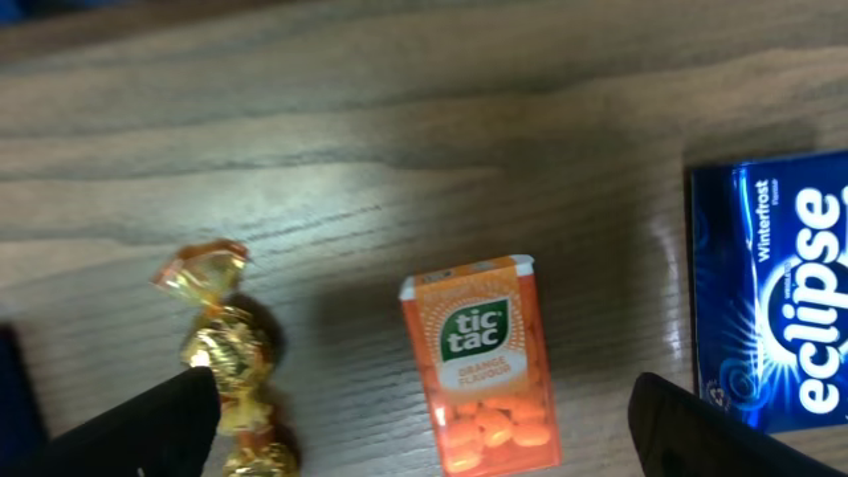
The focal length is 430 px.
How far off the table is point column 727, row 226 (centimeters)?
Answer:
2
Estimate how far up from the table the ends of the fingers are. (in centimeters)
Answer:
4
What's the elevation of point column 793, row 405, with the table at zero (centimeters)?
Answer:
3
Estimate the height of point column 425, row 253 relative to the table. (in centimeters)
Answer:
0
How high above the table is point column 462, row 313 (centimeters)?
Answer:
2
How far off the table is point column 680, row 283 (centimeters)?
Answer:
0
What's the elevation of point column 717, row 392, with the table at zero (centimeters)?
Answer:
2
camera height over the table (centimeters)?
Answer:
13
